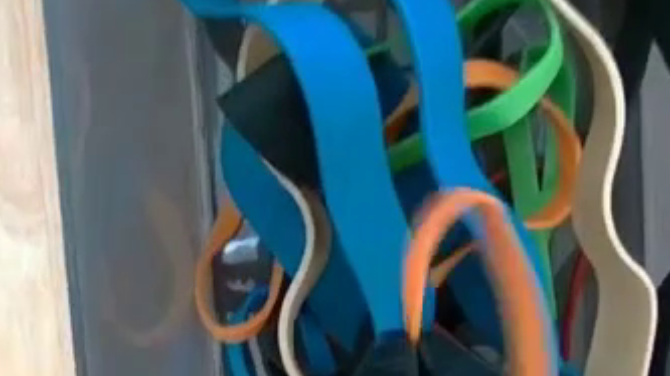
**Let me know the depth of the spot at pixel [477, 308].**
I'd estimate 14 cm.

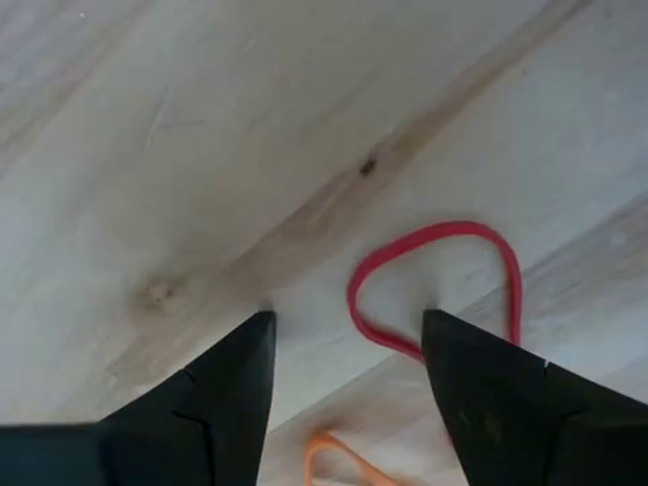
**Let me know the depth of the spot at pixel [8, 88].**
I'd estimate 8 cm.

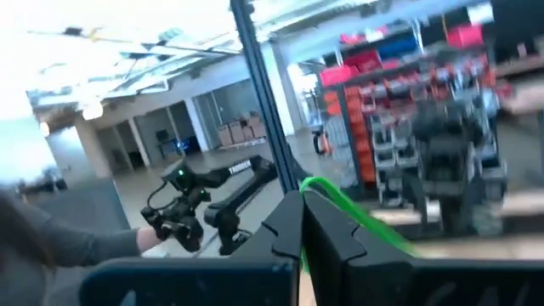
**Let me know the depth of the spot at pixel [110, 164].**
I'd estimate 476 cm.

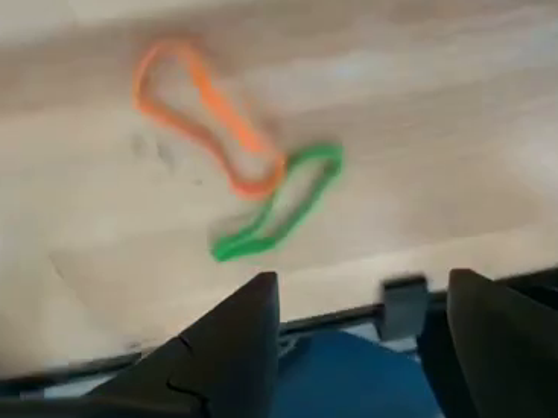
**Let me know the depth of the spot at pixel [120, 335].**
I'd estimate 29 cm.

